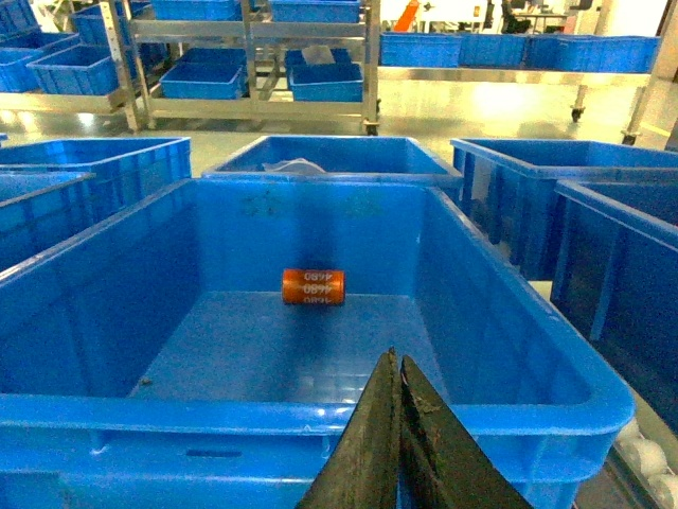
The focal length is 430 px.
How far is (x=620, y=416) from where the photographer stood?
154 millimetres

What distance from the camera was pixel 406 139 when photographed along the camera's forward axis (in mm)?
965

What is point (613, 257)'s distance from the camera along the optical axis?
43.4 cm

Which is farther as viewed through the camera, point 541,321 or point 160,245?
point 160,245

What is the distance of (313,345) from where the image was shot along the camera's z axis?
1.588ft

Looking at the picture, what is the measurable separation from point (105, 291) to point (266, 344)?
0.608ft

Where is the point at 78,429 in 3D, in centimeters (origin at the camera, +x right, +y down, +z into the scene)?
(-10.5, 6.5, 16.7)

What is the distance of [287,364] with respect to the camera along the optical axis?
1.488 feet

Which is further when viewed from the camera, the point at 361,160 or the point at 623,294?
the point at 361,160

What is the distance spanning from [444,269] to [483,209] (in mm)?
414

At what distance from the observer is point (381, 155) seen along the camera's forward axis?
969 millimetres

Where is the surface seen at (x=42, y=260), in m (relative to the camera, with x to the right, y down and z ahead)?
(-0.201, -0.003, 0.281)

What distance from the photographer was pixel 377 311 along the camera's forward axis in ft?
1.801

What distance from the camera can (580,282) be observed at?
0.519m

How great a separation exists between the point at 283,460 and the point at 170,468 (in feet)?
0.143

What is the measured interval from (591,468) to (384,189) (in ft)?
1.368

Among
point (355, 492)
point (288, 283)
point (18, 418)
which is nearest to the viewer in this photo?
point (355, 492)
